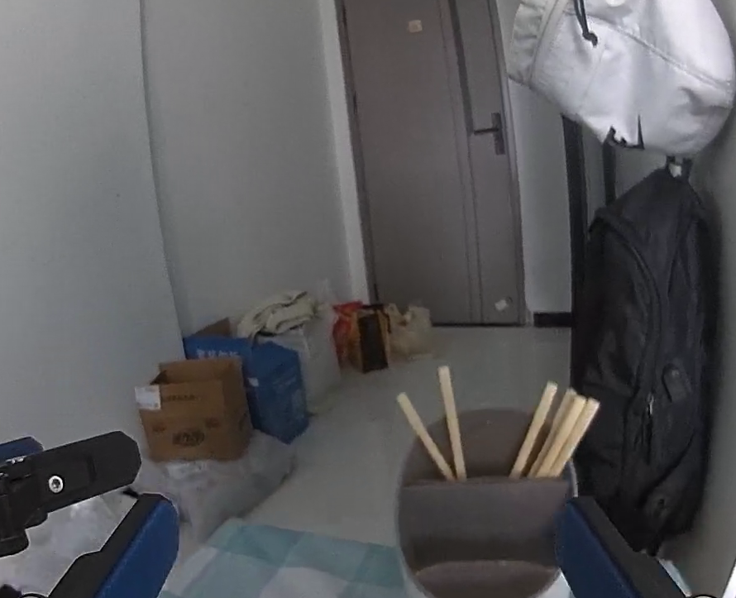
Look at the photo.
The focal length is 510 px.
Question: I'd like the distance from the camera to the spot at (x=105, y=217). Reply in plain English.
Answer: Seen from the camera, the spot at (x=105, y=217) lies at a depth of 121 centimeters.

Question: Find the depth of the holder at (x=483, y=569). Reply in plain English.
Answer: The range from the camera to the holder at (x=483, y=569) is 26 centimeters.

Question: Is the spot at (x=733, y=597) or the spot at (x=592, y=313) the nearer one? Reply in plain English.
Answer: Out of the spot at (x=733, y=597) and the spot at (x=592, y=313), closest to the camera is the spot at (x=733, y=597).

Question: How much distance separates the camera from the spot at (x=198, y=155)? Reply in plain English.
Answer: The depth at the spot at (x=198, y=155) is 162 centimeters.

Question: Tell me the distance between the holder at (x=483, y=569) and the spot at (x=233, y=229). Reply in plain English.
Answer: The holder at (x=483, y=569) and the spot at (x=233, y=229) sit about 169 centimeters from each other.

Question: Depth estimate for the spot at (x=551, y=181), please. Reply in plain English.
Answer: The distance from the camera to the spot at (x=551, y=181) comes out to 234 centimeters.

